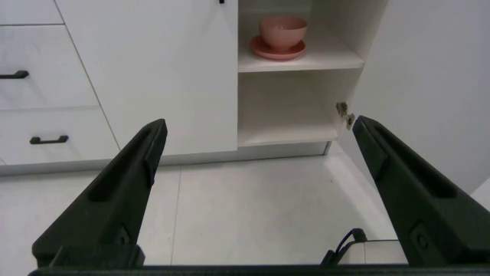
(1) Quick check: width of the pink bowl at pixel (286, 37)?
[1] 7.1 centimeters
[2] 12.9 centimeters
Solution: 2
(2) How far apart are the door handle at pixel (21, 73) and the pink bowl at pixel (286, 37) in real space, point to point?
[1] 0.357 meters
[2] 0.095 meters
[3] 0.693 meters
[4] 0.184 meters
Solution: 3
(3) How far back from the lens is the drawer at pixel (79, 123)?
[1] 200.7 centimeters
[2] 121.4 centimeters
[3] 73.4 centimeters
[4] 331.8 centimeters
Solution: 3
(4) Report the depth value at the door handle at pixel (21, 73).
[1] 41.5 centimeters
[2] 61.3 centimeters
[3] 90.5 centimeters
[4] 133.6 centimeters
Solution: 2
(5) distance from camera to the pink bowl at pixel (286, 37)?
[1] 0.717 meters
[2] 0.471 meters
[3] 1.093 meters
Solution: 1
